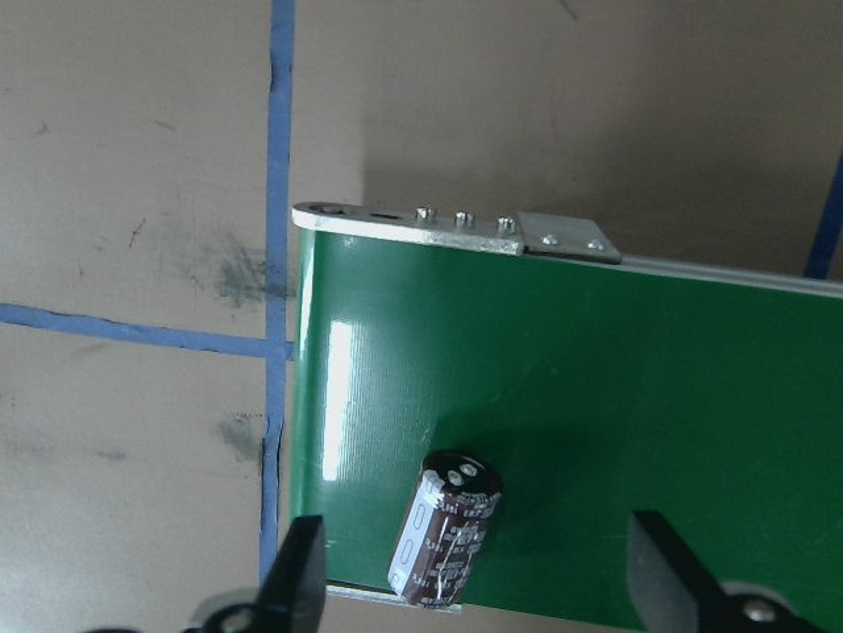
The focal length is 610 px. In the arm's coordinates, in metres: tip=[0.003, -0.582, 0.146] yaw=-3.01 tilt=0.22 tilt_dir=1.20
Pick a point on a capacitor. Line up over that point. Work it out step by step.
Capacitor: pixel (457, 488)
Where the gripper would land: (478, 417)
Gap right in the picture ≈ -0.007 m
Gap up in the picture ≈ -0.019 m
Picture right, in the arm's axes = (cos(yaw), sin(yaw)) = (cos(-3.01), sin(-3.01)) = (-0.991, -0.131)
Picture up, in the arm's axes = (-sin(yaw), cos(yaw)) = (0.131, -0.991)
Move = gap right * picture right + gap up * picture up = -0.007 * (-0.991, -0.131) + (-0.019) * (0.131, -0.991) = (0.004, 0.020) m
Goal = tip + move = (0.003, -0.582) + (0.004, 0.020) = (0.007, -0.562) m
Distance to move = sqrt(0.004^2 + 0.020^2) = 0.02040 m
Lined up before the move (within 0.02 m)? 0.02040 >= 0.02, so no
